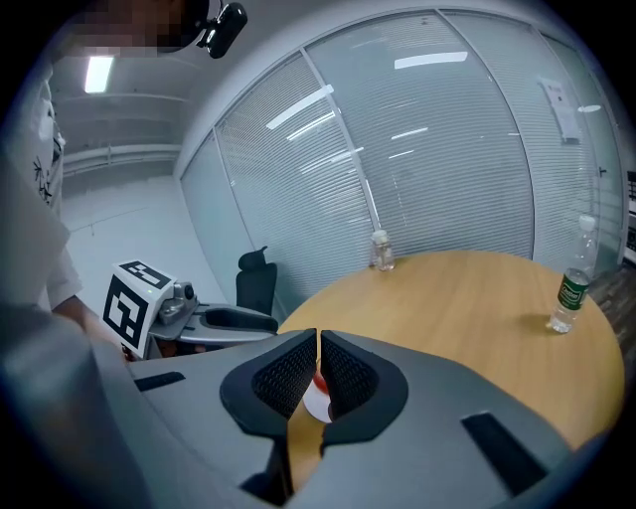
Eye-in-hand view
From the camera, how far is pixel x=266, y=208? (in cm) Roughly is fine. Its depth is about 111 cm.
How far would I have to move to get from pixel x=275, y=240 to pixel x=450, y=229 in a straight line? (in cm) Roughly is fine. 119 cm
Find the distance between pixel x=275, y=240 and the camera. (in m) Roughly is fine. Roughly 1.17 m from the viewpoint.
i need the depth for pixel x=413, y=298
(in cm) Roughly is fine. About 41 cm.
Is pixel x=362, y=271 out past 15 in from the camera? yes
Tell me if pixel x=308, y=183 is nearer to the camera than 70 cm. no
